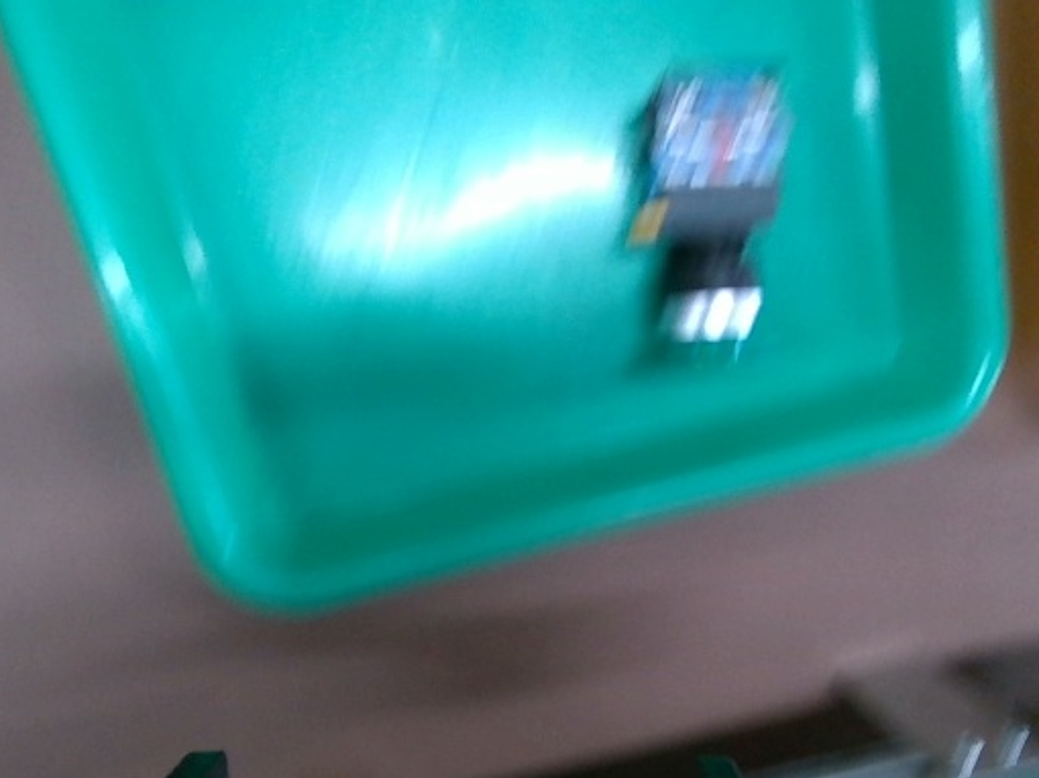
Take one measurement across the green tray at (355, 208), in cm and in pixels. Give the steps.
Actual size ≈ 26.0 cm
Edges: (106, 304), (1005, 304)
Size in the image = 1005 - 106 = 899 px
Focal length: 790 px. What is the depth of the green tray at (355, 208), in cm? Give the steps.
Depth = focal length · actual size / size in the image = 790 · 26.0 / 899 = 22.8 cm
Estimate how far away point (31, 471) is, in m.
0.245
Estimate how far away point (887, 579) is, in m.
0.283
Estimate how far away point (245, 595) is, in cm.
23.6
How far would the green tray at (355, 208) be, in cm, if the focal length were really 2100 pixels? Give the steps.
Depth = focal length · actual size / size in the image = 2100 · 26.0 / 899 = 60.7 cm
